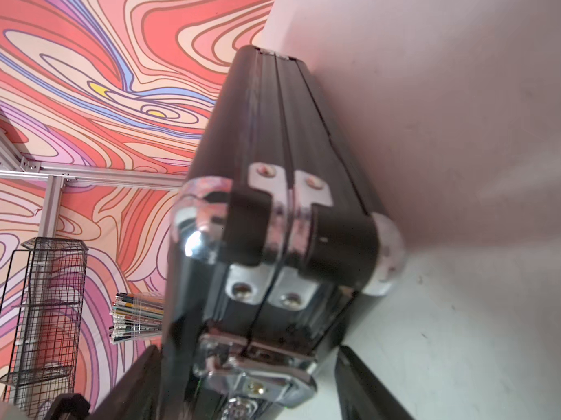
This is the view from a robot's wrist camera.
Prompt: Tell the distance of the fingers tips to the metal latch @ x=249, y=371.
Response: Around 0.9cm to the metal latch @ x=249, y=371.

